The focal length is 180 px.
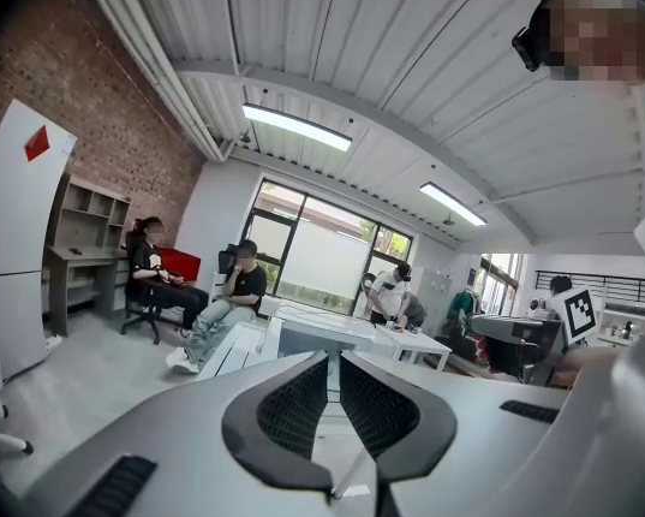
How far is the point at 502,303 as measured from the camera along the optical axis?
14.078ft

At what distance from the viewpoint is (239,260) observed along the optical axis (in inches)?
71.89

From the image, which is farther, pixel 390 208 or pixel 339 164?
pixel 390 208

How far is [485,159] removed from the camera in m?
1.442

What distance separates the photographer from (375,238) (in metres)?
3.993

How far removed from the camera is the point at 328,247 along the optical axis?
3.846m

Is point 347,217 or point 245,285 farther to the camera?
point 347,217

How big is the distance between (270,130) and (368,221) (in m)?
2.665

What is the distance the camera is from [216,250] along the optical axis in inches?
126.03

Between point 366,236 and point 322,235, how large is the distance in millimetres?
1014

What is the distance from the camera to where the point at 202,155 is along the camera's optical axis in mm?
2870

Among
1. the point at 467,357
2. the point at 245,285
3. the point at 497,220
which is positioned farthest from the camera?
the point at 467,357

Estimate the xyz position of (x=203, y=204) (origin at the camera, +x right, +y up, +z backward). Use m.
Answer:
(-2.303, 1.030, -3.129)

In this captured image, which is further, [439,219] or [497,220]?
[439,219]

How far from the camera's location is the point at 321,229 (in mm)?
3817

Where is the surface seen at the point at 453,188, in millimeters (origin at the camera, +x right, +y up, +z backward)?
(1942, 1074, -2222)

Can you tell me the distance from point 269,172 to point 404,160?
8.201ft

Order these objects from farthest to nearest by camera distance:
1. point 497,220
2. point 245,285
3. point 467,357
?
point 467,357
point 497,220
point 245,285

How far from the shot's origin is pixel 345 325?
2.367 feet

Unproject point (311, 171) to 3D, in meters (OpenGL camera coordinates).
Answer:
(-0.228, 1.712, -3.365)

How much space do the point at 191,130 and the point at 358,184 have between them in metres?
2.964

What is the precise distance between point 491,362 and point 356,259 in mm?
3787

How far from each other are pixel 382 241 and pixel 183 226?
4203mm
